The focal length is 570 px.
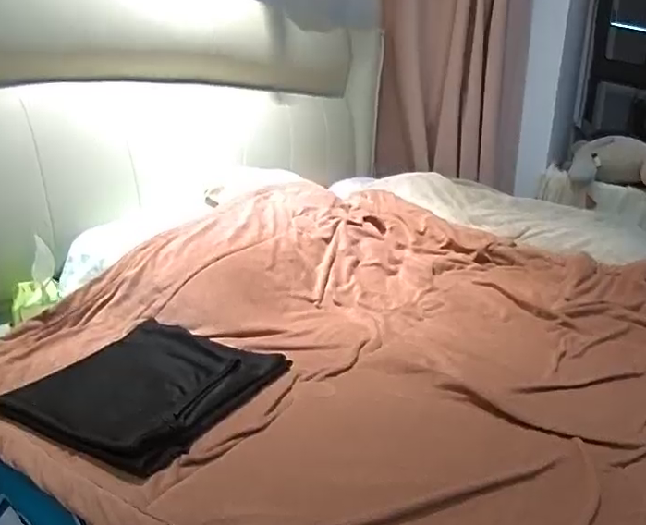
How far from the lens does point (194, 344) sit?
732mm

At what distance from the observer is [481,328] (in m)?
0.867

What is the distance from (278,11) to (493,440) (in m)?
1.393

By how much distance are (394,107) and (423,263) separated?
43.42 inches

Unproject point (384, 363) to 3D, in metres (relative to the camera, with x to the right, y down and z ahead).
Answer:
(0.079, 0.130, 0.718)

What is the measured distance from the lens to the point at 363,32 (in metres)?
1.951

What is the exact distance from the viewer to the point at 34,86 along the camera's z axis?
0.911 metres

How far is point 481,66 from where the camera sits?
1.800 m

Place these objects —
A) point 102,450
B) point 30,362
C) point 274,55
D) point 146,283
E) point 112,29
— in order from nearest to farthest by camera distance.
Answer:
point 102,450, point 30,362, point 146,283, point 112,29, point 274,55

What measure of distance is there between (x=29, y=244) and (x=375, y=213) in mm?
742

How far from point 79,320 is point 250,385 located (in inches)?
13.52

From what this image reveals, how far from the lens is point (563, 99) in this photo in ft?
6.285

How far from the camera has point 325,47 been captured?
1.774 m

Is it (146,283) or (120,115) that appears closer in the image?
(146,283)

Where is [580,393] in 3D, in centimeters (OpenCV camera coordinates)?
(32.7, 16.3, 65.6)

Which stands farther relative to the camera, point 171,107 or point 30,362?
point 171,107

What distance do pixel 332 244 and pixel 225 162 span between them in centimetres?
45.9

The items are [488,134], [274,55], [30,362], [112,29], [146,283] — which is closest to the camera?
[30,362]

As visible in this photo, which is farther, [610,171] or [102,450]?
[610,171]

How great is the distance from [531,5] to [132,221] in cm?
151.5

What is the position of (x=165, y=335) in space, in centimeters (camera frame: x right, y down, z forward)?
(-22.1, 9.2, 76.8)

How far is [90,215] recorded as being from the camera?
1009mm

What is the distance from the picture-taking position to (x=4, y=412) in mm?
541
